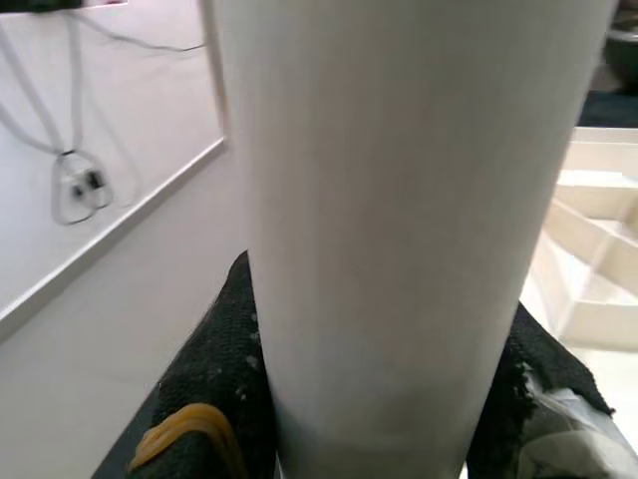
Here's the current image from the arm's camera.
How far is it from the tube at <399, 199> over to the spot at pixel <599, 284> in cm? 30.0 cm.
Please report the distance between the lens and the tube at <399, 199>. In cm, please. 5.2 cm.
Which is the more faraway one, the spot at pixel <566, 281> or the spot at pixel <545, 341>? The spot at pixel <566, 281>.
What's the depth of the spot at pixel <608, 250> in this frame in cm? 31.4 cm.
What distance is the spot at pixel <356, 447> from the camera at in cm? 5.9 cm.
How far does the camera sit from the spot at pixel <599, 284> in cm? 28.5 cm.
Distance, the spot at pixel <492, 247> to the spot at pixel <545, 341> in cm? 2.0 cm.
